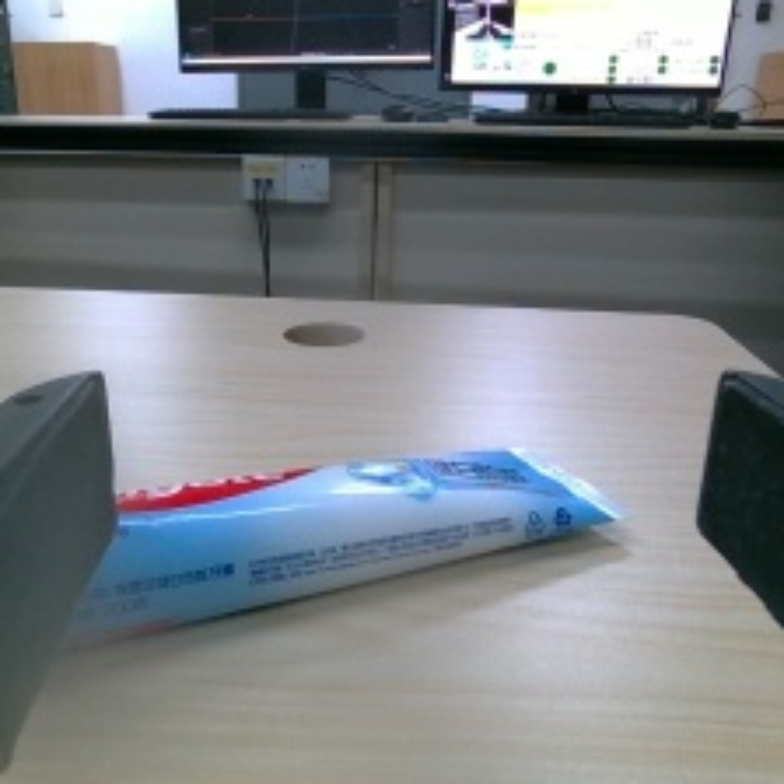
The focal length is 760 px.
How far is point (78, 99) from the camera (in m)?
2.354
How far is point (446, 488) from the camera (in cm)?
23.4
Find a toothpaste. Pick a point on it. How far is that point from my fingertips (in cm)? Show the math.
Where the fingertips would meet: pixel (401, 407), depth ≈ 11.2 cm
Toothpaste: pixel (337, 530), depth ≈ 21.3 cm
Ahead = object depth - fingertip depth = 21.3 - 11.2 = 10.1 cm
Right of the fingertips ≈ -1.0 cm
Down from the fingertips ≈ 4.0 cm
Total distance = √(ahead² + right² + down²) = √(10.1² + (-1.0)² + 4.0²) = 10.9 cm
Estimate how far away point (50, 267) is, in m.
1.536
